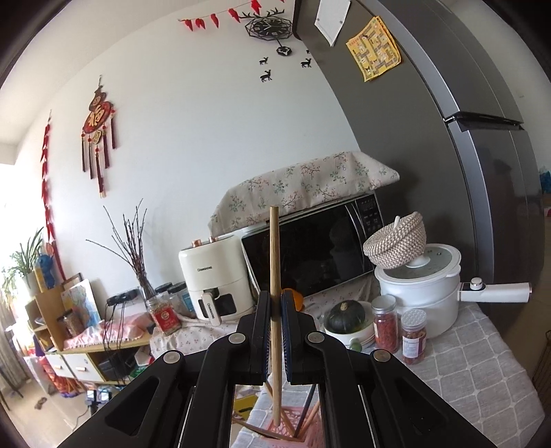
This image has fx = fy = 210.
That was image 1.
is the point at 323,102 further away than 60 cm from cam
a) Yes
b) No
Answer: a
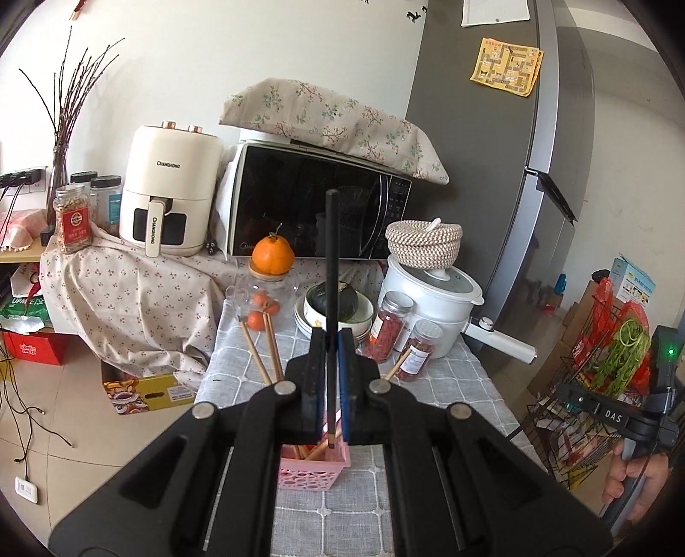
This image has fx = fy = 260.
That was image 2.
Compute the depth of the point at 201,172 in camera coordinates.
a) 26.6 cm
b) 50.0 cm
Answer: b
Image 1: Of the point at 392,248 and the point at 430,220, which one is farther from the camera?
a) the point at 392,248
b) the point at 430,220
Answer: b
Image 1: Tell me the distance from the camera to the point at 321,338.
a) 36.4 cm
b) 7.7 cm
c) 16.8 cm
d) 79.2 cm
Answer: b
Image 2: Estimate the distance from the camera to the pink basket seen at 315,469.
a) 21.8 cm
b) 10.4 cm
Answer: a
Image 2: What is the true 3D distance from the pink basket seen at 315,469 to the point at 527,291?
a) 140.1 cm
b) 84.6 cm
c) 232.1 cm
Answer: b
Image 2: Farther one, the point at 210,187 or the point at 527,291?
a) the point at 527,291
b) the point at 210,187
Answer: a
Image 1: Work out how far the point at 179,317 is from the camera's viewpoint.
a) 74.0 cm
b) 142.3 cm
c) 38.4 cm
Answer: a
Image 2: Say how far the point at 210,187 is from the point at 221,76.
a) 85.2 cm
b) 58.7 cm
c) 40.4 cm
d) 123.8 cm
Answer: c
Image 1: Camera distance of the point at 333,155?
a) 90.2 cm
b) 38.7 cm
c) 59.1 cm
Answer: c
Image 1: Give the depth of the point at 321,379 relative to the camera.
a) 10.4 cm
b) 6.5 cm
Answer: b
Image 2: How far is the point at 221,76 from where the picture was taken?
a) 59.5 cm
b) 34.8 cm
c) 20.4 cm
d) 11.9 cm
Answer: a
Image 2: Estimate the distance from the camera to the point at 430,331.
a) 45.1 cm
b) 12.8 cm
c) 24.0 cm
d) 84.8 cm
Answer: a
